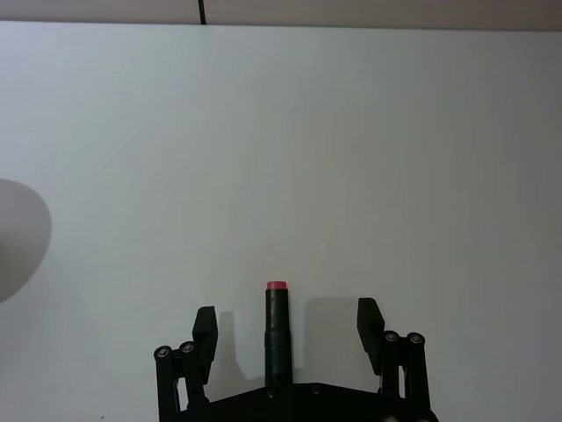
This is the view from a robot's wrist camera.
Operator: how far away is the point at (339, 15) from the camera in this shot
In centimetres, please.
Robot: 38.2
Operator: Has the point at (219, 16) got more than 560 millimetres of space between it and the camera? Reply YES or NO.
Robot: NO
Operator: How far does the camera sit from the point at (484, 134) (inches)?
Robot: 12.9
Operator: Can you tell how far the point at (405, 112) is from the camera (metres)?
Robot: 0.334
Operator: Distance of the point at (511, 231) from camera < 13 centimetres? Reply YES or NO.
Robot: NO
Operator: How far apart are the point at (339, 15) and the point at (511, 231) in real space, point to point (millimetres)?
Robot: 285
